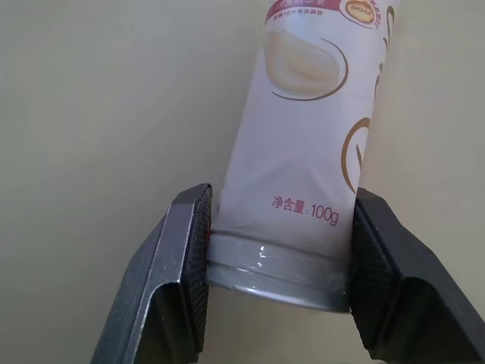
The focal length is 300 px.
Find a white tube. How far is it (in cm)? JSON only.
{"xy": [280, 244], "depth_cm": 7.1}
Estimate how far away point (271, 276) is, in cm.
6.9
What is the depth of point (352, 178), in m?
0.08
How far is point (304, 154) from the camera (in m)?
0.08
